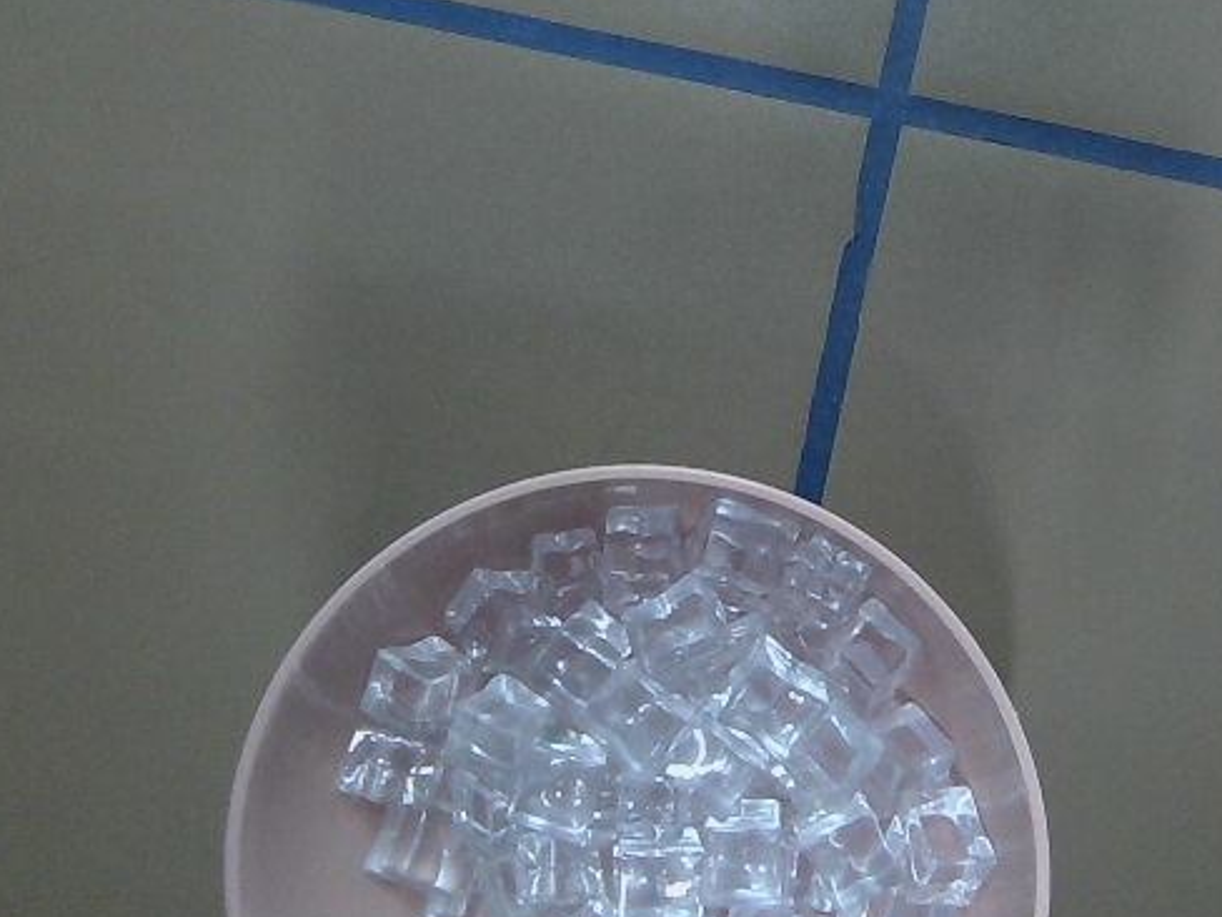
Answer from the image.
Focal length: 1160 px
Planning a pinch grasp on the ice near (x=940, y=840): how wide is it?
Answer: About 2.3 cm
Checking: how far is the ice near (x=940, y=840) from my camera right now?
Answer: About 32.2 cm
